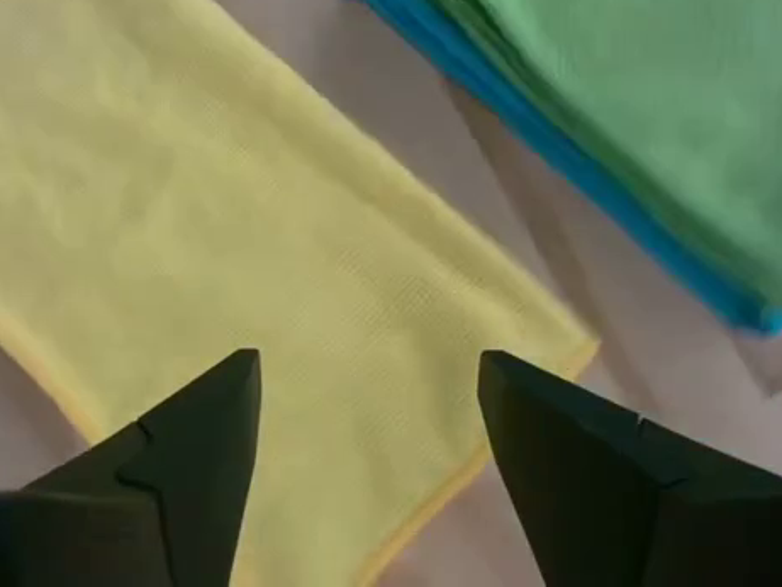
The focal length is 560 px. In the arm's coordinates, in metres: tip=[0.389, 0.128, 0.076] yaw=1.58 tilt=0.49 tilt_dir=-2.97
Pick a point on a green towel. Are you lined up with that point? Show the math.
Green towel: at (699, 75)
Going straight down, the gripper lands at: (384, 364)
Error right in the image ≈ 0.102 m
Error up in the image ≈ 0.092 m
Image right, in the arm's axes = (cos(yaw), sin(yaw)) = (cos(1.58), sin(1.58)) = (-0.009, 1.000)
Image up, in the arm's axes = (-sin(yaw), cos(yaw)) = (-1.000, -0.009)
Move = error right * image right + error up * image up = 0.102 * (-0.009, 1.000) + 0.092 * (-1.000, -0.009) = (-0.093, 0.101) m
Goal = tip + move = (0.389, 0.128) + (-0.093, 0.101) = (0.296, 0.229) m
Length of the move = sqrt((-0.093)^2 + 0.101^2) = 0.137 m
Lined up (within 0.02 m)? 0.137 >= 0.02, so no
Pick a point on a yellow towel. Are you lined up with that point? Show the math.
Yellow towel: at (145, 204)
Going straight down, the gripper lands at: (384, 364)
Error right in the image ≈ -0.087 m
Error up in the image ≈ 0.057 m
Image right, in the arm's axes = (cos(yaw), sin(yaw)) = (cos(1.58), sin(1.58)) = (-0.009, 1.000)
Image up, in the arm's axes = (-sin(yaw), cos(yaw)) = (-1.000, -0.009)
Move = error right * image right + error up * image up = -0.087 * (-0.009, 1.000) + 0.057 * (-1.000, -0.009) = (-0.056, -0.088) m
Goal = tip + move = (0.389, 0.128) + (-0.056, -0.088) = (0.333, 0.040) m
Length of the move = sqrt((-0.056)^2 + (-0.088)^2) = 0.104 m
Lined up (within 0.02 m)? 0.104 >= 0.02, so no
